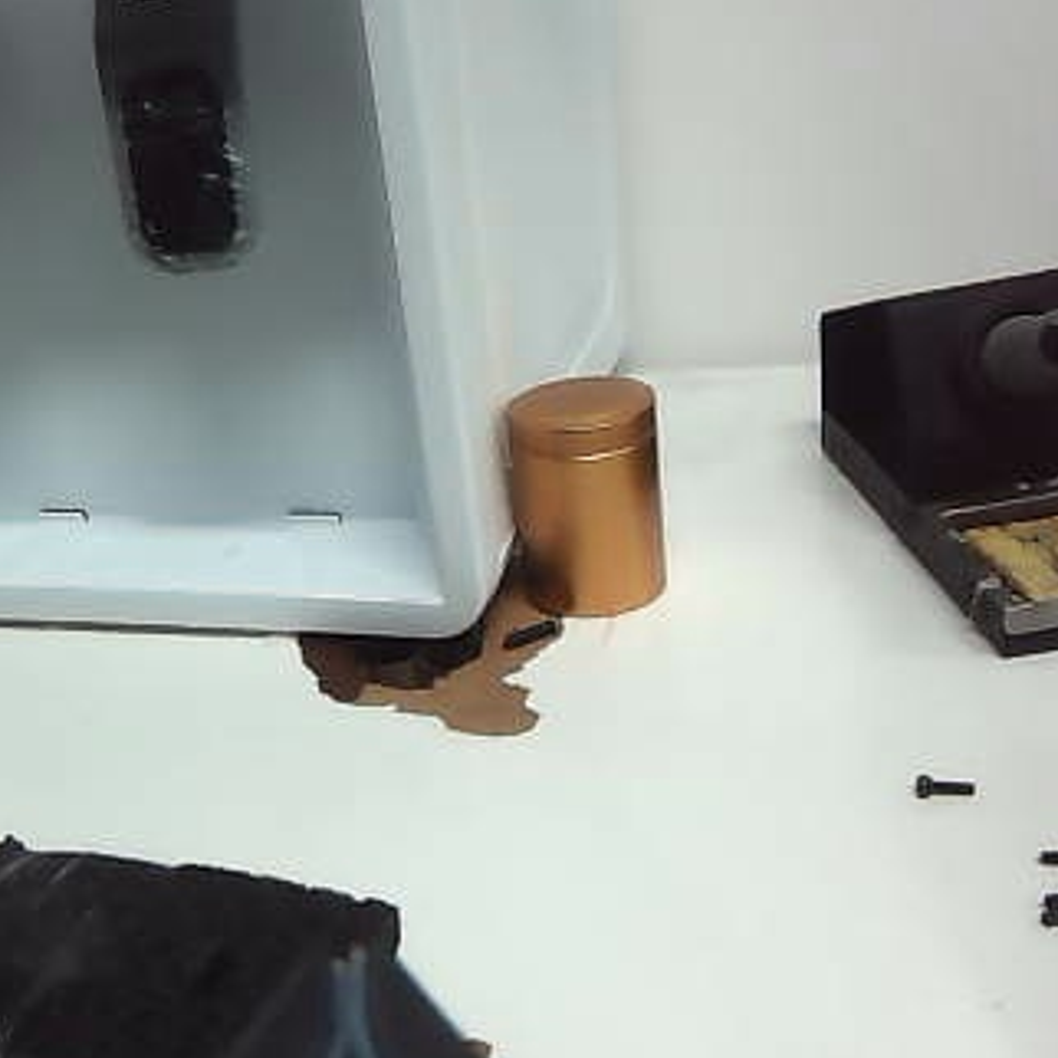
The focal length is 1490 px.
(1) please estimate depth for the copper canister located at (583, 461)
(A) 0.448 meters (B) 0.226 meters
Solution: (A)
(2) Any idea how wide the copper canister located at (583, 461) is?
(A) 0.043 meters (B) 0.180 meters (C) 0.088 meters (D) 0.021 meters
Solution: (A)
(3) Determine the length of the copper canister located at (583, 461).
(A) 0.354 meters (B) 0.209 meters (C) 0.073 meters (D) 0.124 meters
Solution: (C)
